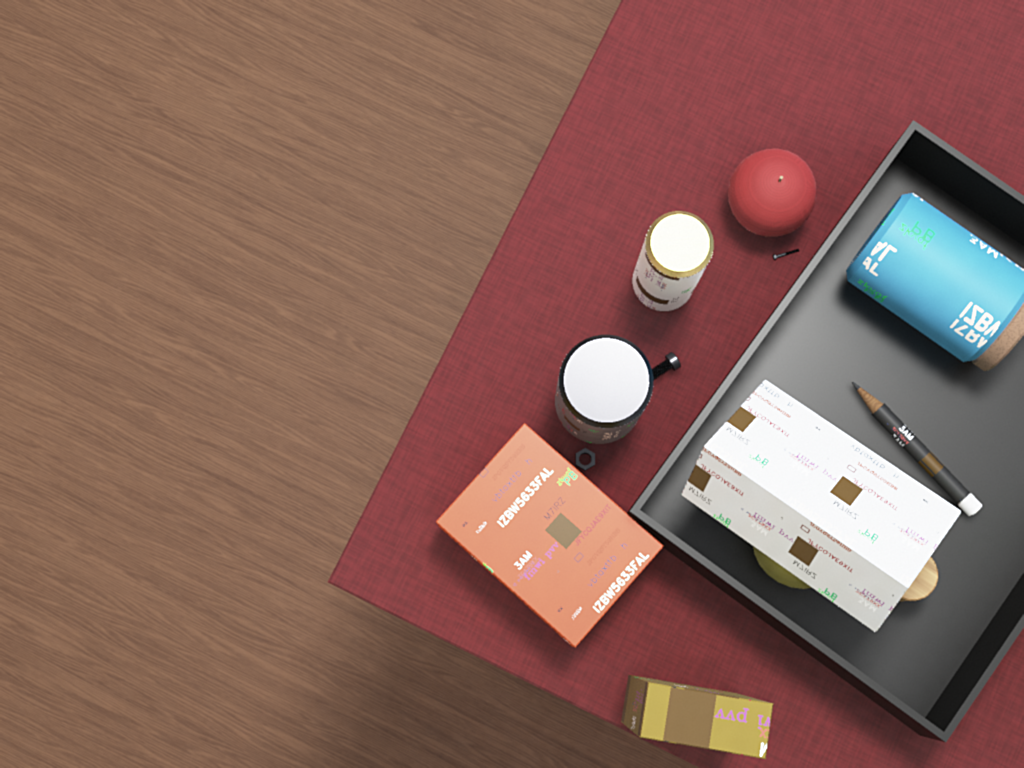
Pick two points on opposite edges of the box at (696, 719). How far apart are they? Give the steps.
Physical size ≈ 4.1 cm
Edges: (692, 745), (702, 687)
Apparent size = sqrt((702 - 692)^2 + (745 - 687)^2) = 59 px
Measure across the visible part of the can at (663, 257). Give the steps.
Physical size ≈ 4.9 cm
Edges: (643, 247), (700, 275)
Apparent size = sqrt((700 - 643)^2 + (275 - 247)^2) = 64 px
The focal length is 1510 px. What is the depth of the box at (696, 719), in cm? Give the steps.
Distance = focal length * physical size / apparent size = 1510 * 4.1 / 59 = 104.9 cm
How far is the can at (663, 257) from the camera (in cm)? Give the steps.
Distance = focal length * physical size / apparent size = 1510 * 4.9 / 64 = 115.6 cm
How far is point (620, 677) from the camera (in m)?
1.247
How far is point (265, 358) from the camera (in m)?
2.023
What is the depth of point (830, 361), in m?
1.286
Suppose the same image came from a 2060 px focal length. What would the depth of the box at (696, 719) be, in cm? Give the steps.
Distance = focal length * physical size / apparent size = 2060 * 4.1 / 59 = 143.2 cm
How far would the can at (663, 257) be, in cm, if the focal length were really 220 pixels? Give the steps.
Distance = focal length * physical size / apparent size = 220 * 4.9 / 64 = 16.8 cm
